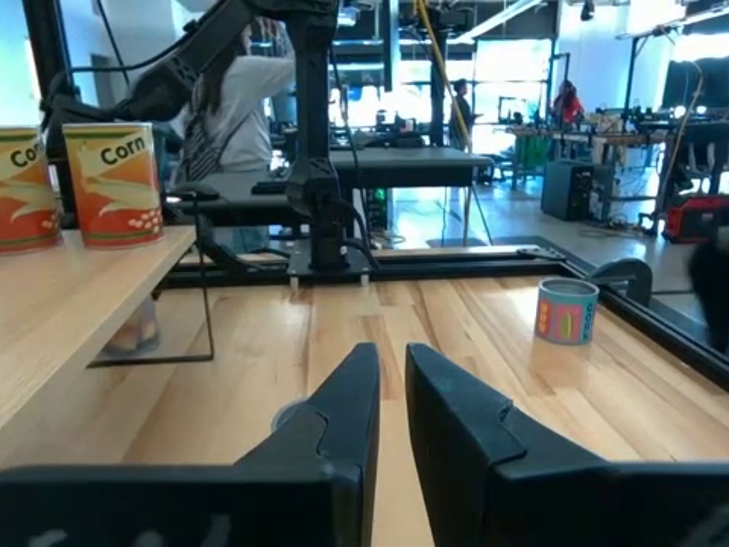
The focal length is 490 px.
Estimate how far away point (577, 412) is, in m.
0.42
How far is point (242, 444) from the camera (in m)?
0.39
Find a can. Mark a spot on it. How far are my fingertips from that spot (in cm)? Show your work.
Where the fingertips would meet: pixel (401, 358), depth ≈ 10.9 cm
Can: pixel (108, 146), depth ≈ 38.1 cm
Forward = object depth − fingertip depth = 38.1 − 10.9 = 27.2 cm
Right of the fingertips ≈ -20.2 cm
Down from the fingertips ≈ -11.9 cm
Distance = √(forward² + right² + down²) = √(27.2² + (-20.2)² + (-11.9)²) = 35.9 cm
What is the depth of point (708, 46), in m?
4.29
